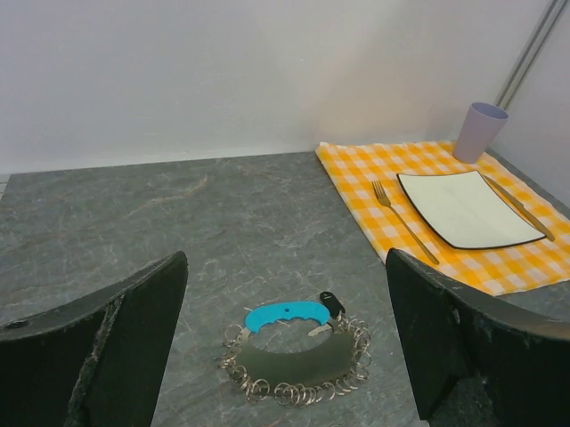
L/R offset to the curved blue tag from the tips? 3.1 cm left
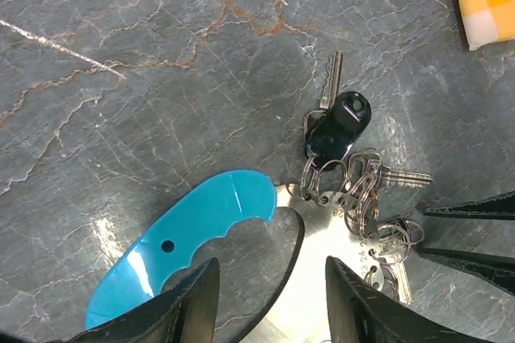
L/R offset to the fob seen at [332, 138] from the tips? 3.1 cm right
